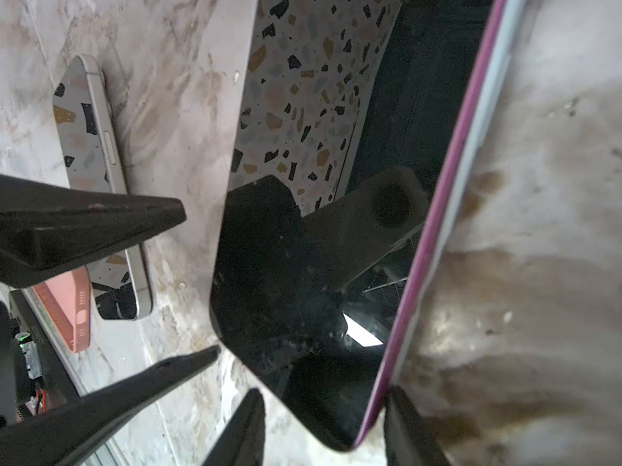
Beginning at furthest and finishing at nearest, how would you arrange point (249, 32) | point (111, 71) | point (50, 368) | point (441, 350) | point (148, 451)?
point (50, 368) → point (148, 451) → point (111, 71) → point (249, 32) → point (441, 350)

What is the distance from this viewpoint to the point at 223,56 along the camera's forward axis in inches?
5.08

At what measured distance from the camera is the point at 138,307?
19.4 cm

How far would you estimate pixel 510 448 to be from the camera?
8.3cm

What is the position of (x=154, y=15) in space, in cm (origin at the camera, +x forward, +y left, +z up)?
(15.5, 7.3, 9.6)

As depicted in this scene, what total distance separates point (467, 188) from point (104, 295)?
0.233 metres

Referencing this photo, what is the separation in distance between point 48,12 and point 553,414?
1.153ft

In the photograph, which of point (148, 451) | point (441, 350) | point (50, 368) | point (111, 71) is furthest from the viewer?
point (50, 368)

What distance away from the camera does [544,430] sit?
77 mm

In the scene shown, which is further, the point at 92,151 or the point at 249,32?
the point at 92,151

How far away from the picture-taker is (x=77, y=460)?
11.3 centimetres

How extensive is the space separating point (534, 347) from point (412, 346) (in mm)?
30

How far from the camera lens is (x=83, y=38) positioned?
0.210 metres

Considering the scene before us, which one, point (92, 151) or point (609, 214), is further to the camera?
point (92, 151)

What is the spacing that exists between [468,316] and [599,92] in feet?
0.174

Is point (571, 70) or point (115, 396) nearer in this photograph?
point (571, 70)

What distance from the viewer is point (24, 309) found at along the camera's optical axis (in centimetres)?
38.5

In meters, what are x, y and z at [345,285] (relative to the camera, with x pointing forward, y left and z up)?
(0.100, -0.011, -0.014)

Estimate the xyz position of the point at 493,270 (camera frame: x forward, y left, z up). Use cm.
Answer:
(7.8, -4.4, -0.8)

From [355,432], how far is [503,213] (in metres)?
0.066

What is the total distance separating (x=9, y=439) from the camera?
0.284 feet

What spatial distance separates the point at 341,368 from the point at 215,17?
0.423 feet

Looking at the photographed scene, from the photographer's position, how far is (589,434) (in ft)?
0.234
